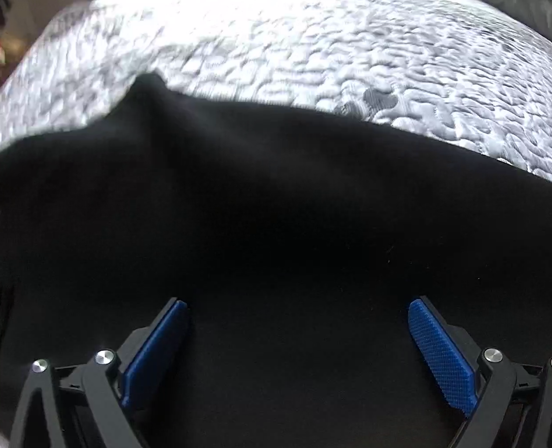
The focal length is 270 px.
Give me the depth of pixel (x=113, y=98). Use cm. Pixel (x=113, y=98) lies at roughly 17 cm from the camera.
camera to pixel (x=372, y=94) longer than camera to the white quilted mattress at (x=298, y=31)? no
I'd like the distance from the camera to pixel (x=289, y=281). Use cm. Pixel (x=289, y=281) appears at a camera distance of 11 cm.
